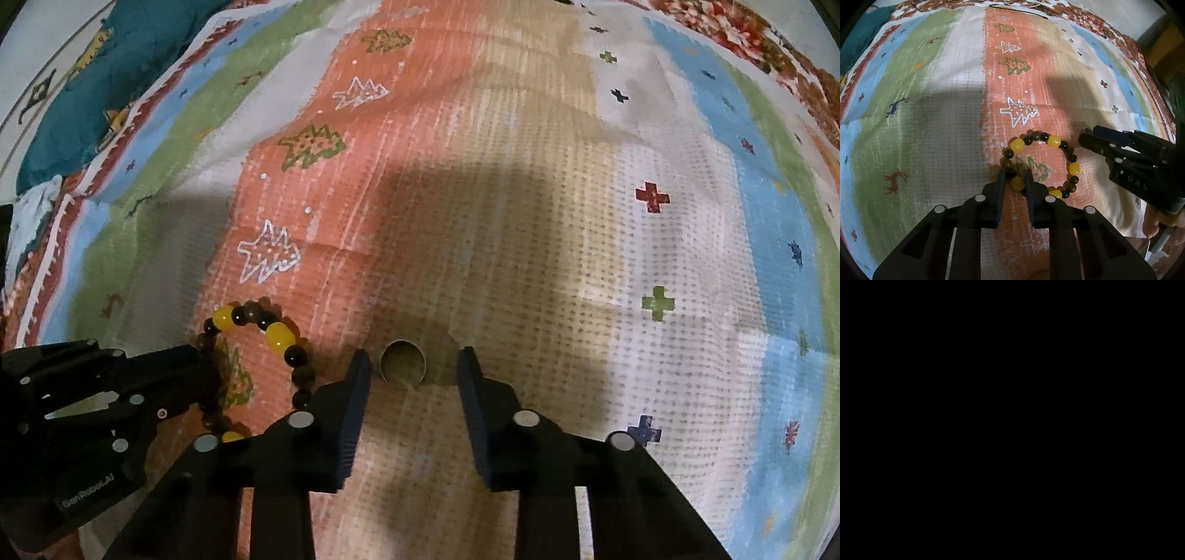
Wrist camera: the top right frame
depth of the striped cloth located at (943,112) (cm): 12.0
the spot at (930,63) depth from viewpoint (cm): 13.4
Distance (the striped cloth located at (943,112), the spot at (1119,151)) (cm): 17.4
the spot at (938,61) to the spot at (930,63) dist (cm): 1.2
the spot at (1119,151) observed depth (cm): 9.3
the spot at (997,190) distance to camera (cm): 8.2
